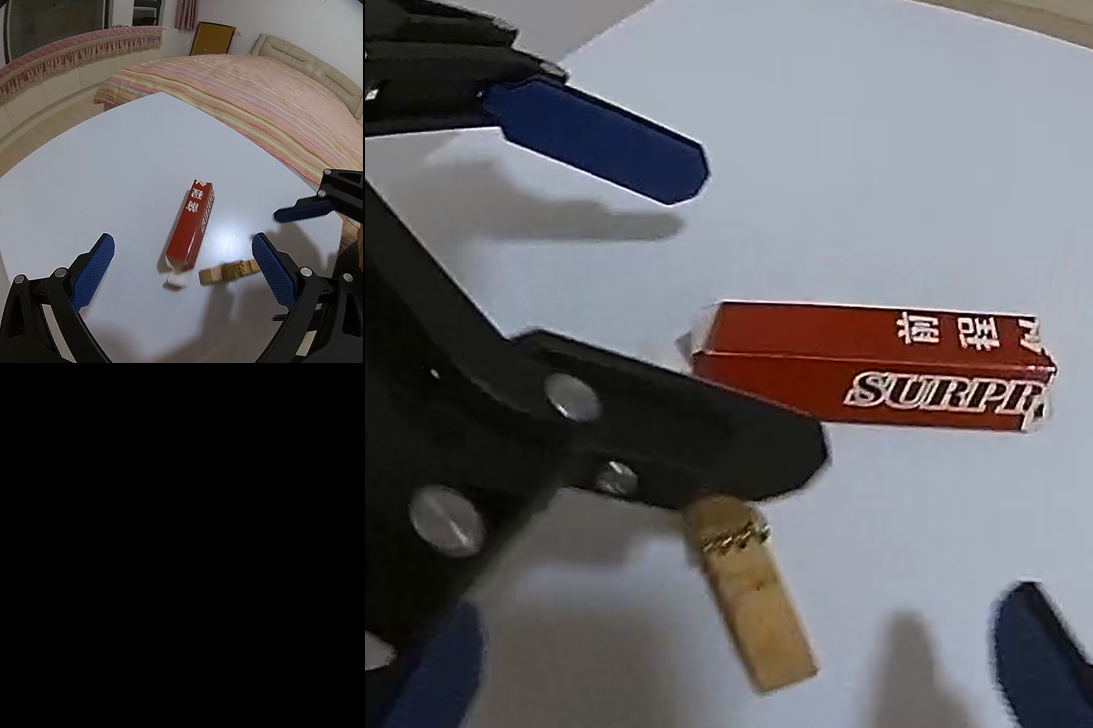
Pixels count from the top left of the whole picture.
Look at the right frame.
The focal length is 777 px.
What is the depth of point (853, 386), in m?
0.170
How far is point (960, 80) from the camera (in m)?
0.272
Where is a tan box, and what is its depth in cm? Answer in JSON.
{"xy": [753, 602], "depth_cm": 14.3}
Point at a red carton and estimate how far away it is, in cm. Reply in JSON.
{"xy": [884, 369], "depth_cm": 16.7}
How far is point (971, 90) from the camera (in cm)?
26.8
